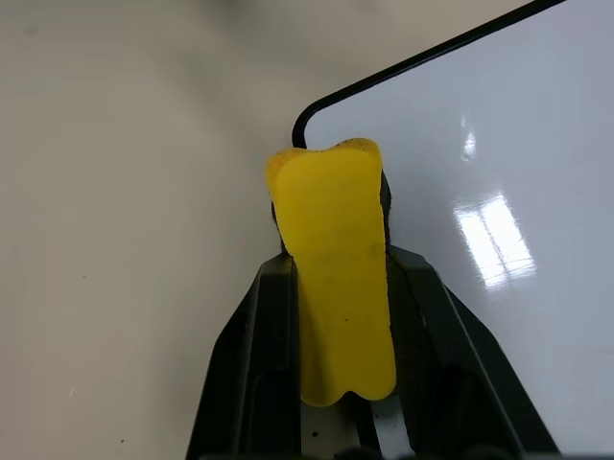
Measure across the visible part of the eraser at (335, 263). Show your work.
True size ≈ 6.0 cm
Opposite edges: (321, 149), (351, 391)
Apparent size = sqrt((351 - 321)^2 + (391 - 149)^2) = 244 px
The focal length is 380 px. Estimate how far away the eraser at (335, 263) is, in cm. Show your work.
Depth = focal length * true size / apparent size = 380 * 6.0 / 244 = 9.3 cm
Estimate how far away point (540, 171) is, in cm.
10.0
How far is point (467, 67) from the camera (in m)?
0.114
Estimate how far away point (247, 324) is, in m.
0.072
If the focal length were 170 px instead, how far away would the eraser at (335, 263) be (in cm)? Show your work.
Depth = focal length * true size / apparent size = 170 * 6.0 / 244 = 4.2 cm
